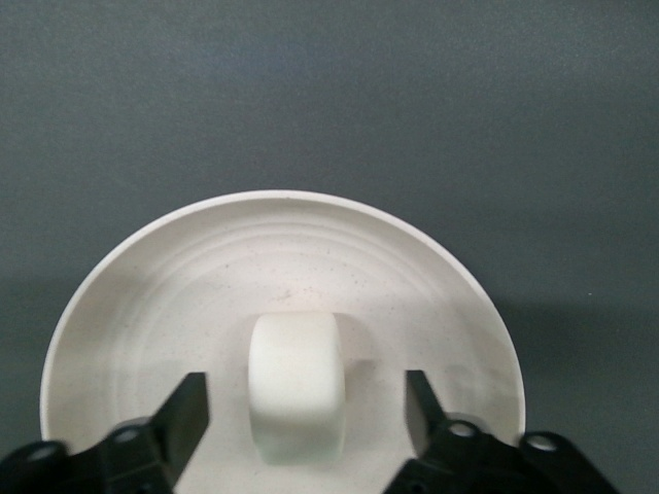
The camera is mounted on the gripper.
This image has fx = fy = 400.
distance camera the small off-white oblong bun at column 297, row 386
[centimeters] Close to 14.5 cm.
Distance from camera to point column 391, row 469: does it exceed 30 cm? no
the depth at point column 182, row 357 in centimeters? It's 18.9 cm away.
Is point column 361, row 249 more distant from the camera than 9.3 cm? yes
From the camera, how far is point column 628, row 159 in centimeters? 17.4 cm or so.
